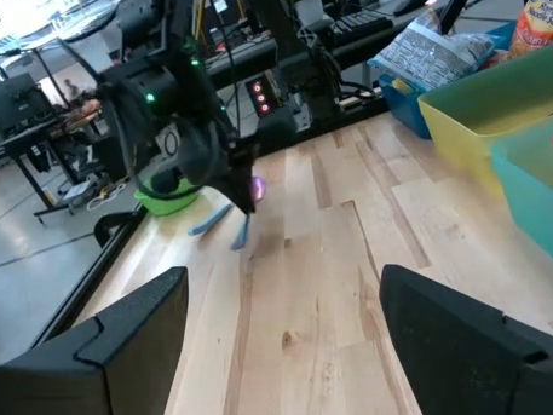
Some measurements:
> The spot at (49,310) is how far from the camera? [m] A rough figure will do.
2.52 m
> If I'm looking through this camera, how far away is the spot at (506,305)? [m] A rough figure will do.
0.28 m
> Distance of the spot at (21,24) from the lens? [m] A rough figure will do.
4.51 m
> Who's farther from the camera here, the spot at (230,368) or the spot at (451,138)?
the spot at (451,138)
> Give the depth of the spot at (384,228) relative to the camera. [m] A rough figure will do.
0.41 m
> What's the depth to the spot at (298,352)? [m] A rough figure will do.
0.31 m
